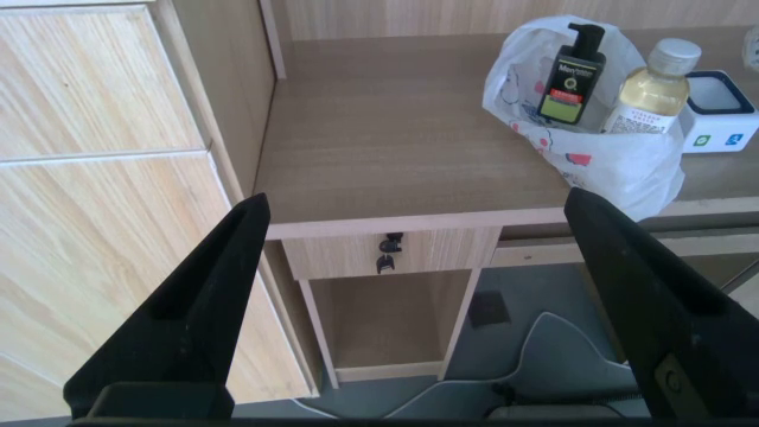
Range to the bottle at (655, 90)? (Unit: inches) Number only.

15.5

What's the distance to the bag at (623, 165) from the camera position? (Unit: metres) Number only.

0.418

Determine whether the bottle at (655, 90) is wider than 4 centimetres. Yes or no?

Yes.

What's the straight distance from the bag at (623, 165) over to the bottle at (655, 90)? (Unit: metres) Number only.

0.080

